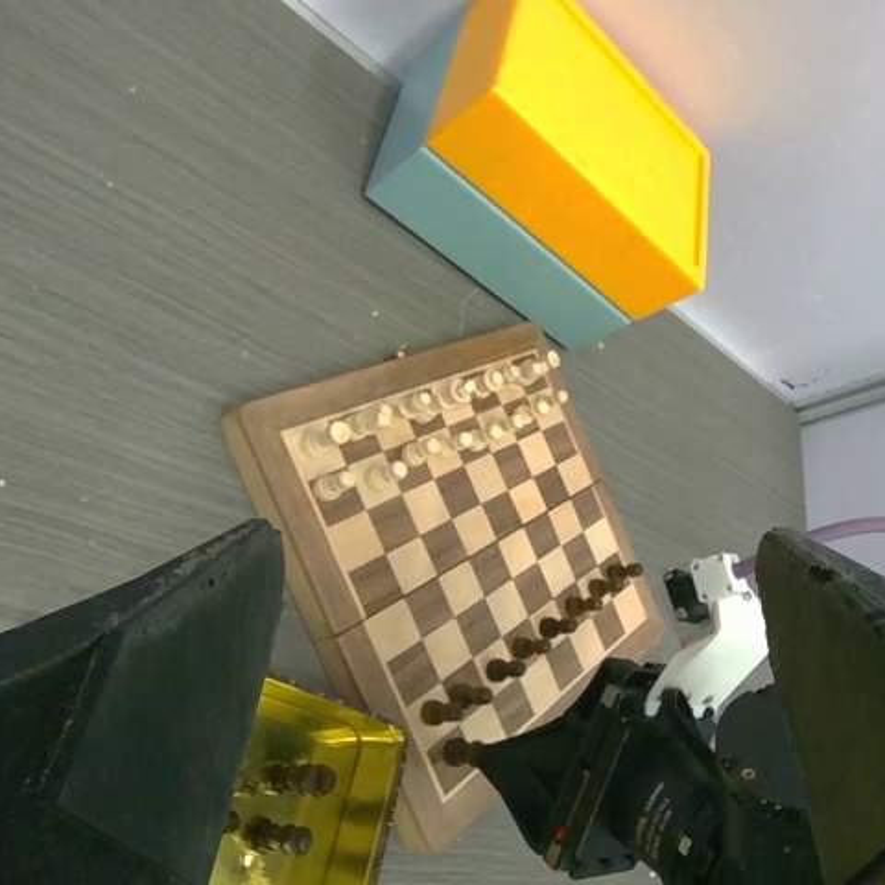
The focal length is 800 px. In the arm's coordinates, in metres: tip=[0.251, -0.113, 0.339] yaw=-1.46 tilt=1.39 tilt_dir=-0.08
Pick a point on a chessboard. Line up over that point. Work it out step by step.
Chessboard: pixel (419, 471)
Going straight down, the gripper lands at: (12, 701)
Error right in the image ≈ 0.194 m
Error up in the image ≈ 0.163 m
Image right, in the arm's axes = (cos(yaw), sin(yaw)) = (cos(-1.46), sin(-1.46)) = (0.111, -0.994)
Image up, in the arm's axes = (-sin(yaw), cos(yaw)) = (0.994, 0.111)
Move = error right × image right + error up × image up = 0.194 × (0.111, -0.994) + 0.163 × (0.994, 0.111) = (0.184, -0.175) m
New position = tip + move = (0.251, -0.113) + (0.184, -0.175) = (0.435, -0.288) m
Distance to move = √(0.184² + (-0.175)²) = 0.254 m
Lined up already (within 0.02 m)? 0.254 ≥ 0.02, so no
